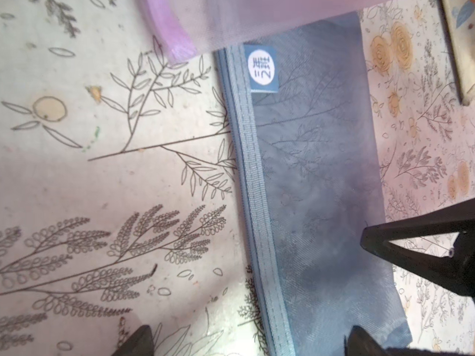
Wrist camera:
* **the round white label L-R distance from jaws:** Right: 4 mm.
* **fingertips to the round white label along approach axis:** 81 mm.
